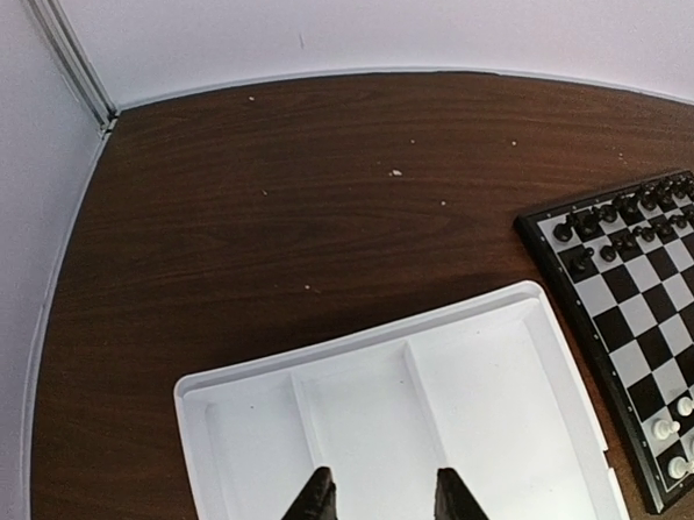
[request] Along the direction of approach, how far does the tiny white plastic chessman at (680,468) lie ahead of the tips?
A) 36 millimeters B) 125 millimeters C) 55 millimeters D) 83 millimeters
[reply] D)
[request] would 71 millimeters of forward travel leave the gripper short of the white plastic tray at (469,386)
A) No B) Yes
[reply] B)
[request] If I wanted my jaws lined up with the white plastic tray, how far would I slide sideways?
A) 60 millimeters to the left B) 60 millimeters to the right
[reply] B)
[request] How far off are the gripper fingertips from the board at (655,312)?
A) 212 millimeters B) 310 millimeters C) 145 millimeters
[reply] B)
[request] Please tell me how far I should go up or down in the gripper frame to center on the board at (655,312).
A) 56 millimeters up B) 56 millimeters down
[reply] B)
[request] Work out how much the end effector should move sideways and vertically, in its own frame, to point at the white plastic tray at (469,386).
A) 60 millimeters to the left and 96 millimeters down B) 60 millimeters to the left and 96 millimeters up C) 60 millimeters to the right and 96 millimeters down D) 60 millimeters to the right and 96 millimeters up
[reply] C)
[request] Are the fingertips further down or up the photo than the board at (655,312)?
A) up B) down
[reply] B)
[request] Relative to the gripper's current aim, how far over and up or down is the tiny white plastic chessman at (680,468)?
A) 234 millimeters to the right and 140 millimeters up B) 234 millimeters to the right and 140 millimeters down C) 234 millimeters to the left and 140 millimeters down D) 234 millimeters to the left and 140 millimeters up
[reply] B)
